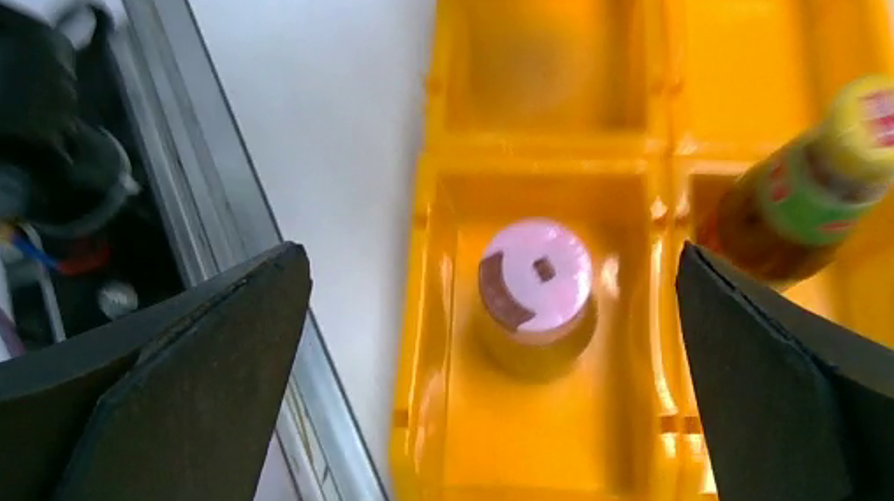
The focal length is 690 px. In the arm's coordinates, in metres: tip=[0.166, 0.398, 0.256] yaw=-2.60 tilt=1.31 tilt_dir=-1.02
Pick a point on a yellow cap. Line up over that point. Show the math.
Yellow cap: pixel (882, 129)
Spot straight below the gripper: (530, 396)
Error right in the picture ≈ 0.114 m
Error up in the picture ≈ 0.055 m
Picture right, in the arm's axes = (cos(yaw), sin(yaw)) = (cos(-2.60), sin(-2.60)) = (-0.857, -0.516)
Picture up, in the arm's axes = (-sin(yaw), cos(yaw)) = (0.516, -0.857)
Move = error right × picture right + error up × picture up = 0.114 × (-0.857, -0.516) + 0.055 × (0.516, -0.857) = (-0.069, -0.106) m
Goal = tip + move = (0.166, 0.398) + (-0.069, -0.106) = (0.097, 0.292) m
Length of the move = √((-0.069)² + (-0.106)²) = 0.126 m
Lined up already (within 0.02 m)? 0.126 ≥ 0.02, so no
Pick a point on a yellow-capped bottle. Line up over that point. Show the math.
Yellow-capped bottle: pixel (780, 222)
Spot straight below the gripper: (530, 396)
Error right in the picture ≈ 0.098 m
Error up in the picture ≈ 0.047 m
Picture right, in the arm's axes = (cos(yaw), sin(yaw)) = (cos(-2.60), sin(-2.60)) = (-0.857, -0.516)
Picture up, in the arm's axes = (-sin(yaw), cos(yaw)) = (0.516, -0.857)
Move = error right × picture right + error up × picture up = 0.098 × (-0.857, -0.516) + 0.047 × (0.516, -0.857) = (-0.060, -0.091) m
Goal = tip + move = (0.166, 0.398) + (-0.060, -0.091) = (0.106, 0.307) m
Length of the move = √((-0.060)² + (-0.091)²) = 0.109 m
Lined up already (within 0.02 m)? 0.109 ≥ 0.02, so no
